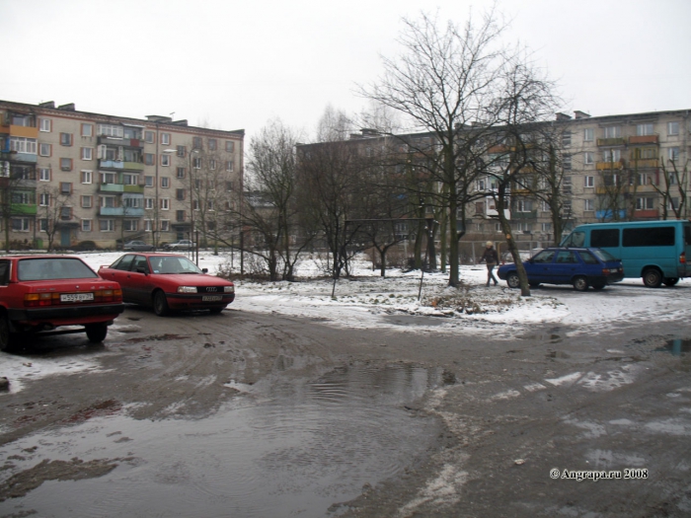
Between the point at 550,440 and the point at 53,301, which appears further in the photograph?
the point at 53,301

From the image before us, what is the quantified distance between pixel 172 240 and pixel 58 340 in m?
69.1

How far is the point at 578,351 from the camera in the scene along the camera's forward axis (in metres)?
10.1

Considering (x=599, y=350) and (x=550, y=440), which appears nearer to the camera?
(x=550, y=440)

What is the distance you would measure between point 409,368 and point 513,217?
62478mm

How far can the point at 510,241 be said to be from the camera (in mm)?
19062

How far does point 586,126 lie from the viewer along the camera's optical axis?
67.6m

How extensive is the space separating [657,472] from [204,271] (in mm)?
13012

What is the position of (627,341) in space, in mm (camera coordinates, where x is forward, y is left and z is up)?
(11078, -5118, -1506)

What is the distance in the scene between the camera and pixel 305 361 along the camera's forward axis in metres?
9.21

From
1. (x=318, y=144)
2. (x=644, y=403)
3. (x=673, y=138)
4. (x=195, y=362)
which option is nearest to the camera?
(x=644, y=403)

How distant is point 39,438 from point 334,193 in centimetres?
1888

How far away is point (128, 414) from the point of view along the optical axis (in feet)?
20.6

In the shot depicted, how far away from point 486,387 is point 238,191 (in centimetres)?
2146

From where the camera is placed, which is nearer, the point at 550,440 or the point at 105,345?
the point at 550,440

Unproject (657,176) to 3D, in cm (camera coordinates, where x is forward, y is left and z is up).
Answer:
(5681, -2910, 772)

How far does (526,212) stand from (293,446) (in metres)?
67.0

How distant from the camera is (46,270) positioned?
1041 cm

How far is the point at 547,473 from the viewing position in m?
4.64

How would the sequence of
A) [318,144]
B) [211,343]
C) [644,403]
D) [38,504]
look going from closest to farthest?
[38,504] < [644,403] < [211,343] < [318,144]

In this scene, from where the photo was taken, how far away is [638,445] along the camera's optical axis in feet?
17.3

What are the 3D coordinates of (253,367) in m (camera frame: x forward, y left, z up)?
(8.73, 1.32, -1.55)

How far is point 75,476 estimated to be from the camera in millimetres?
4605
